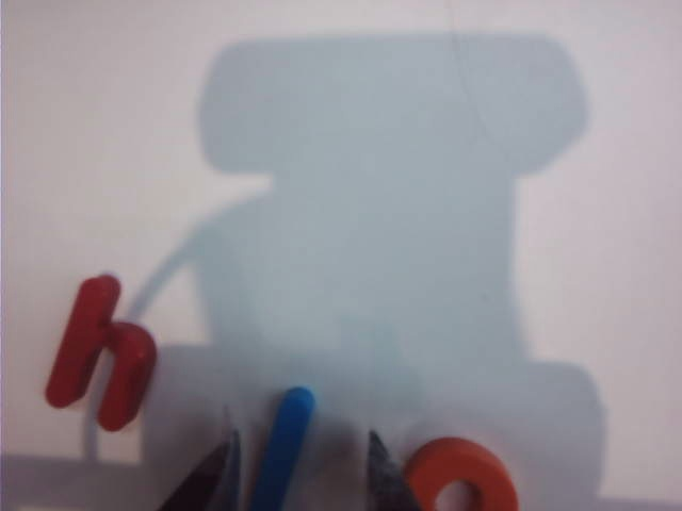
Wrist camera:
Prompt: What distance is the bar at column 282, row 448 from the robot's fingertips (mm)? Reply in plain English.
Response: About 12 mm from the bar at column 282, row 448.

